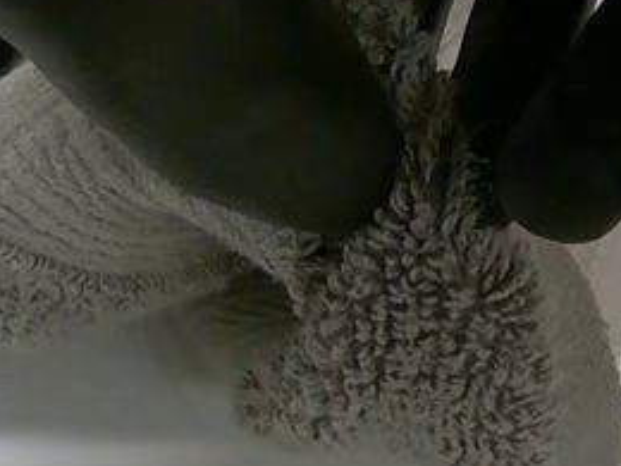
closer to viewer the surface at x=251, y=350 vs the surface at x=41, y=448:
The surface at x=41, y=448
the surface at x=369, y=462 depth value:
0.208 m
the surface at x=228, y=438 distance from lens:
0.196 m
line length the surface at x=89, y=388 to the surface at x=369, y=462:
0.062 m
